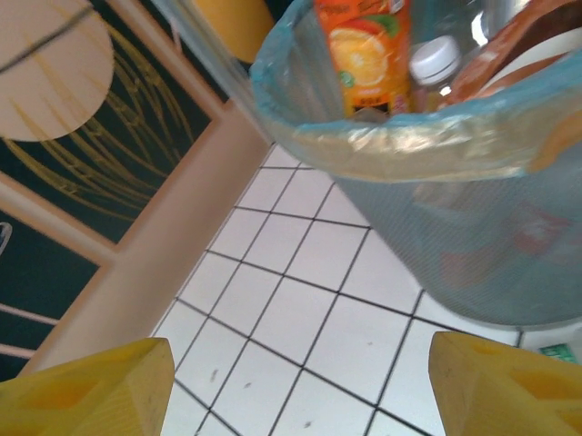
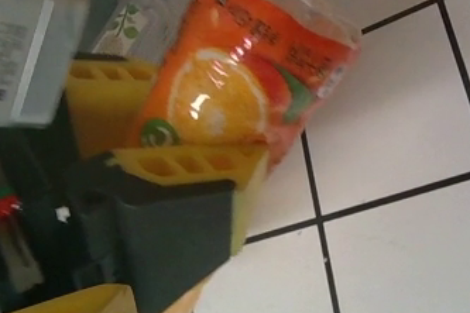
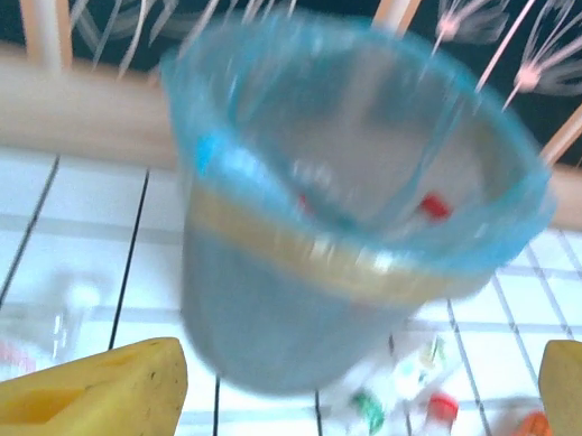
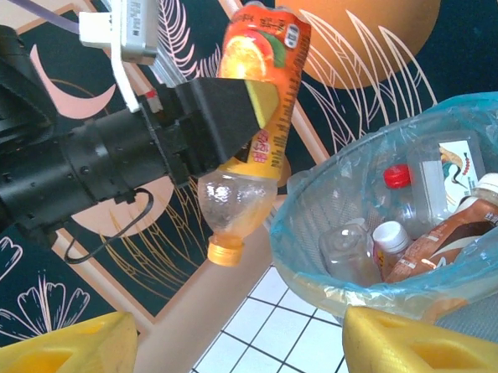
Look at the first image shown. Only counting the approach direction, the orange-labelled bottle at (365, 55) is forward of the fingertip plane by 204 millimetres.
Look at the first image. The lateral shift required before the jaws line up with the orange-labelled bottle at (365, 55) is 48 millimetres to the right.
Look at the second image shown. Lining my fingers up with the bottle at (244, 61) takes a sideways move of 18 millimetres to the left.
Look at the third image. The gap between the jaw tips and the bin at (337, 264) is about 131 millimetres.
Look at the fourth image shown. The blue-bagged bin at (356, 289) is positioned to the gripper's right.
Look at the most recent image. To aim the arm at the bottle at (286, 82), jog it 39 millimetres to the right and 44 millimetres up.
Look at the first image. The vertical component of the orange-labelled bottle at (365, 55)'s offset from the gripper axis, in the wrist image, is 65 millimetres up.
